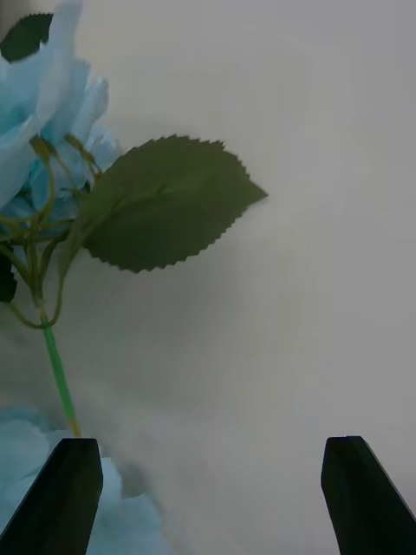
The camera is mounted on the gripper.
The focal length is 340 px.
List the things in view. Pale blue flower petals, dark green leaves, green stems, a plain light grey surface and two dark gripper fingers are in view.
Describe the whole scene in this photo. What looks like an artificial flower with pale blue petals, serrated dark green leaves and a green stem lies along the left side of a plain, light grey surface. More pale blue petals show at the lower left, while the right side of the surface is mostly empty. Two dark gripper fingers reach in from the bottom corners.
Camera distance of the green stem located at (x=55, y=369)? 0.178 meters.
